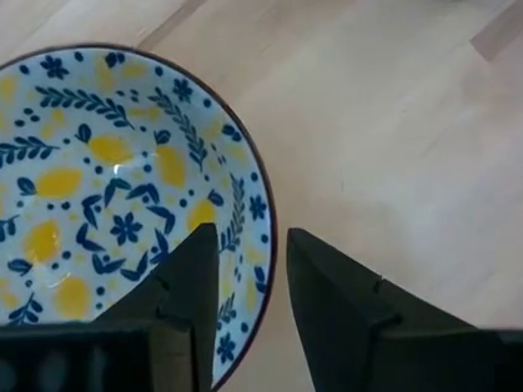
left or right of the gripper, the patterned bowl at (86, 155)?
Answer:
left
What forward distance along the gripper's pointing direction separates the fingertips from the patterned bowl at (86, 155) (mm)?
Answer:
58
